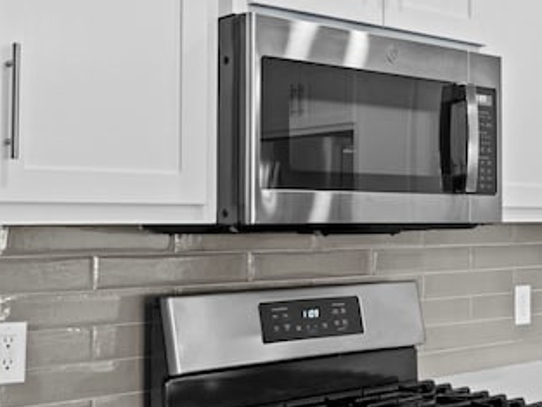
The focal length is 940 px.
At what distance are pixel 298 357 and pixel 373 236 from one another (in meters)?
0.46

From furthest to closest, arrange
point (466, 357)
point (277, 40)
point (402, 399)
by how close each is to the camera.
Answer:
point (466, 357) → point (402, 399) → point (277, 40)

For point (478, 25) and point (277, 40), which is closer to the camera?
point (277, 40)

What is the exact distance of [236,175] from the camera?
5.80ft

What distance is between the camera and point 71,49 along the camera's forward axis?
1.63m

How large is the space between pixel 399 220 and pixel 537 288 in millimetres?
1106

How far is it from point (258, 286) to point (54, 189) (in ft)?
2.37

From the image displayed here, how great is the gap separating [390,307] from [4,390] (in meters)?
0.94

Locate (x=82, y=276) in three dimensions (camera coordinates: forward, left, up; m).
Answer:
(1.96, 0.38, -0.15)

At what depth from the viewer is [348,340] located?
7.36 feet

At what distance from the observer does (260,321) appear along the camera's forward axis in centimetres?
210

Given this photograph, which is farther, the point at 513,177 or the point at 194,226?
the point at 513,177

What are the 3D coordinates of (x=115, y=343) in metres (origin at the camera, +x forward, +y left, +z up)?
(2.00, 0.32, -0.29)

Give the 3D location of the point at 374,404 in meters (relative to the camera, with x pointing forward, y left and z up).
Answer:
(2.09, -0.23, -0.45)

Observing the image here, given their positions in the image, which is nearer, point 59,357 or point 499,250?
point 59,357

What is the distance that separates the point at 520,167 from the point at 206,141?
0.97 m

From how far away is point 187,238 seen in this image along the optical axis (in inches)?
83.0

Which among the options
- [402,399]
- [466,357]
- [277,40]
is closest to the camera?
[277,40]

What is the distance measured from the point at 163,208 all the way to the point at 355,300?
0.71 metres

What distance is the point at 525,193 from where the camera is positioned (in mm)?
2391

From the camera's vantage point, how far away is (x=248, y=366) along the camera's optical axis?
2.07 meters

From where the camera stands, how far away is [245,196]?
5.74 ft

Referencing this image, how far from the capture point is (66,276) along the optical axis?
1944 mm
